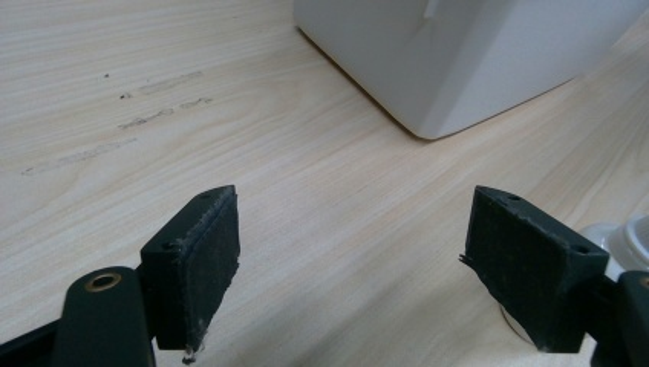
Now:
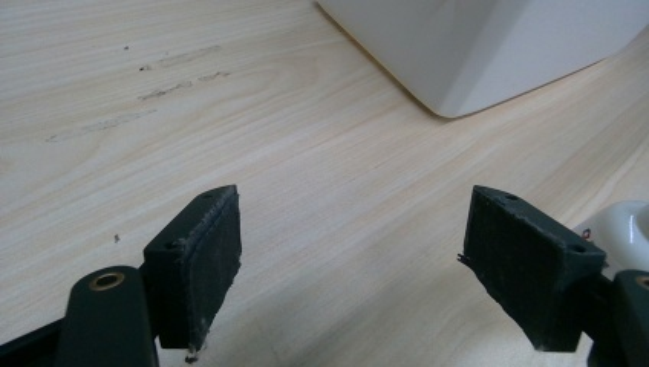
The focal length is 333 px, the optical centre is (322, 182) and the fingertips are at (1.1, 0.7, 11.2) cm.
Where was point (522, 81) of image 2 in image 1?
[498, 102]
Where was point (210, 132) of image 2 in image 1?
[192, 160]
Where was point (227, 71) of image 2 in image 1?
[209, 97]
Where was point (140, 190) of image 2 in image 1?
[120, 222]
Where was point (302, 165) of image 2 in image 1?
[285, 192]
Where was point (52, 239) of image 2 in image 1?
[26, 278]
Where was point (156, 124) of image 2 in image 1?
[137, 153]
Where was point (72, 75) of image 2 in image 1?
[50, 105]
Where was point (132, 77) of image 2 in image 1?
[112, 105]
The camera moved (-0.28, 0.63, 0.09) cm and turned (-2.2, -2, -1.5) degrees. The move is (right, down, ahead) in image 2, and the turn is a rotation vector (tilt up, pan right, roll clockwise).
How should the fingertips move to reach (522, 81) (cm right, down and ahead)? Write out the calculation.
Match in image 1: (498, 102)
Lens distortion: small
Without the rotation = (498, 102) rotated by (2.2, 2, 1.5) degrees = (517, 92)
Parallax in y = 92 - 81 = 11 px
Pixels from centre = 92 - 182 = -90 px
Depth = (focal length * move down - pixels from centre * move ahead) / parallax = (333 * 0.63 - (-90) * 0.09) / 11 = (209.79 - (-8.1)) / 11 = 217.89 / 11 = 19.8 cm
Right of the camera = (x - centre x) * depth / focal length = (522 - 322) * 19.8 / 333 = 11.9 cm
Down from the camera = (y - centre y) * depth / focal length = (81 - 182) * 19.8 / 333 = -6.0 cm
Offset = (right, down, depth) - fingertips = (11.9, -6.0, 19.8) - (1.1, 0.7, 11.2) = (10.8, -6.7, 8.6) cm
Between the fingers? no
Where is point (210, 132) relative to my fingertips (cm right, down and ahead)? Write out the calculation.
Match in image 1: (192, 160)
Lens distortion: small
Without the rotation = (192, 160) rotated by (2.2, 2, 1.5) degrees = (206, 144)
Parallax in y = 144 - 132 = 12 px
Pixels from centre = 144 - 182 = -38 px
Depth = (focal length * move down - pixels from centre * move ahead) / parallax = (333 * 0.63 - (-38) * 0.09) / 12 = (209.79 - (-3.42)) / 12 = 213.21 / 12 = 17.8 cm
Right of the camera = (x - centre x) * depth / focal length = (210 - 322) * 17.8 / 333 = -6.0 cm
Down from the camera = (y - centre y) * depth / focal length = (132 - 182) * 17.8 / 333 = -2.7 cm
Offset = (right, down, depth) - fingertips = (-6.0, -2.7, 17.8) - (1.1, 0.7, 11.2) = (-7.1, -3.4, 6.6) cm
Between the fingers? no
